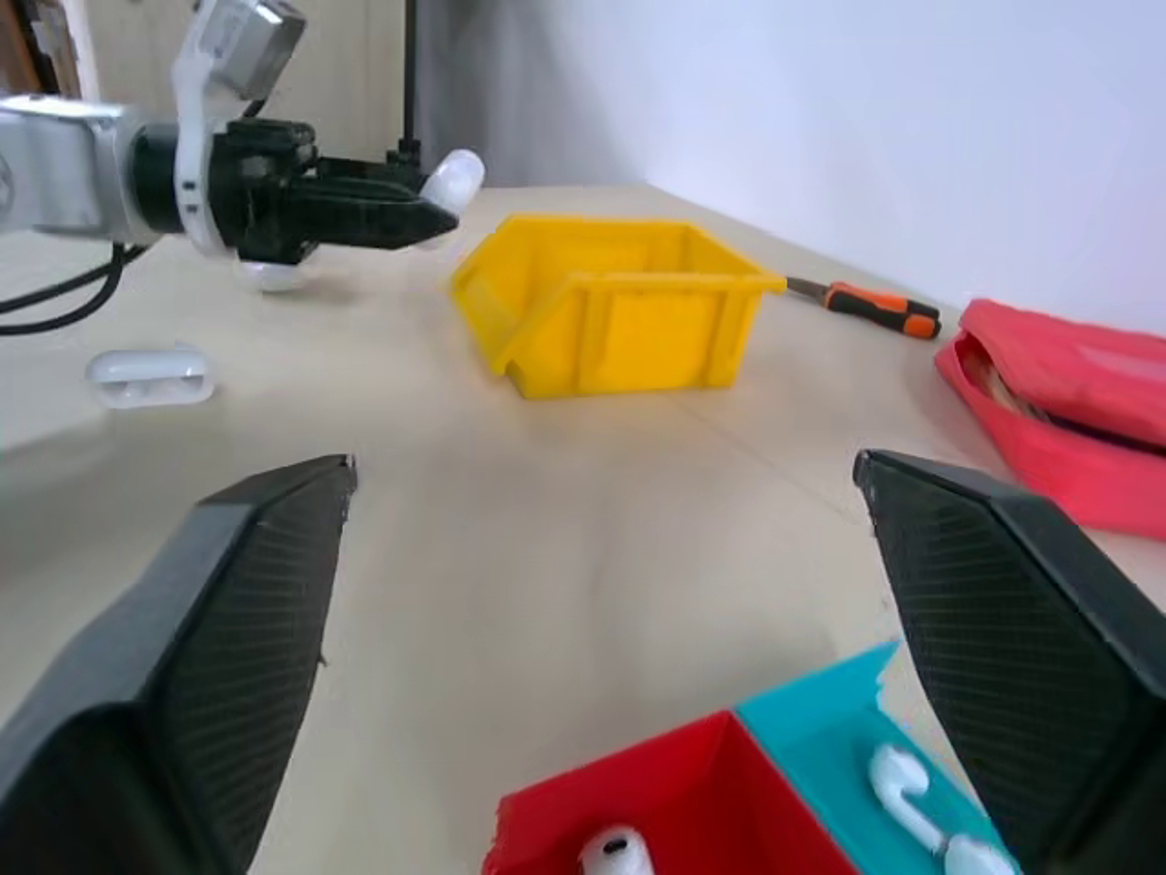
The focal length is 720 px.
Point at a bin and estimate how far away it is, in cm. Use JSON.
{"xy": [576, 305], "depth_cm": 40.3}
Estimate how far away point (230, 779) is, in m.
0.065
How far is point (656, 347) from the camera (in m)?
0.444
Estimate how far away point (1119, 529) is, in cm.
40.8
